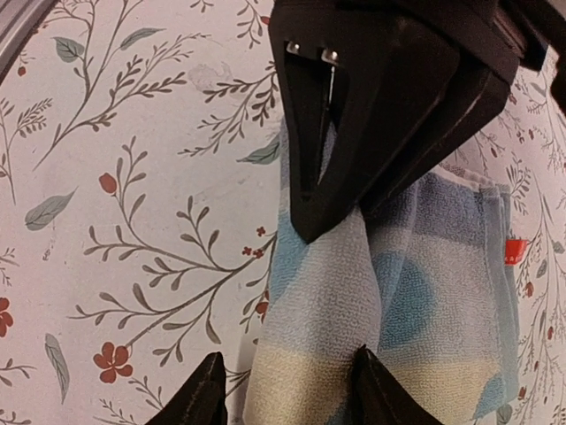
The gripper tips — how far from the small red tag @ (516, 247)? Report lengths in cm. 16
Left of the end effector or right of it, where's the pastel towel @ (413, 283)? right
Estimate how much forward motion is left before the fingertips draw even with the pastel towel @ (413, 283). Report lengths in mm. 36
